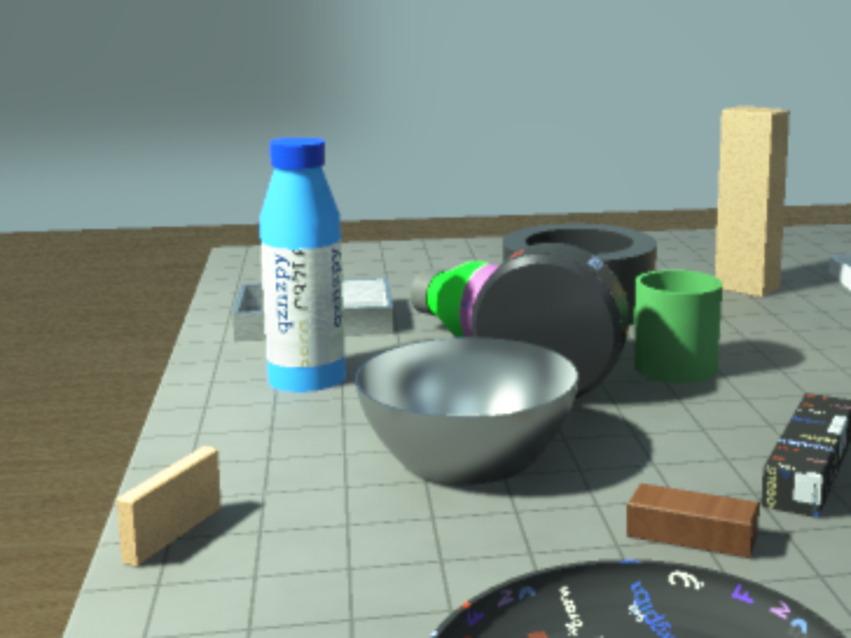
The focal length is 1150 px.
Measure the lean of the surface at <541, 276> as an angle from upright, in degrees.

approx. 1 deg

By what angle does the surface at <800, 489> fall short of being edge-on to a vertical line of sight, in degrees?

approx. 0 deg

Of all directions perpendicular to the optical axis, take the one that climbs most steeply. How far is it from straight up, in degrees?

approx. 18 deg

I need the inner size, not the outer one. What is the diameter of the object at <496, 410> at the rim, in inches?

approx. 4 inches

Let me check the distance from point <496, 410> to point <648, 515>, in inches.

approx. 6 inches

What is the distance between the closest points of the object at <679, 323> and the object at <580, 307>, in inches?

approx. 1 inch

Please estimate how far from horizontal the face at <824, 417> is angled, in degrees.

approx. 0 deg

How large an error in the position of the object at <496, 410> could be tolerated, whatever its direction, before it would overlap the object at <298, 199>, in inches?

approx. 3 inches

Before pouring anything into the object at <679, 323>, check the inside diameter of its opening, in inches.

approx. 2 inches

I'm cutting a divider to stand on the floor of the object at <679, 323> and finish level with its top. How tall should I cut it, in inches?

approx. 2 inches

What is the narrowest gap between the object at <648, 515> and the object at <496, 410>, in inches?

approx. 2 inches

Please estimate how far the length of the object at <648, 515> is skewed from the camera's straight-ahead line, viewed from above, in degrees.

approx. 65 deg

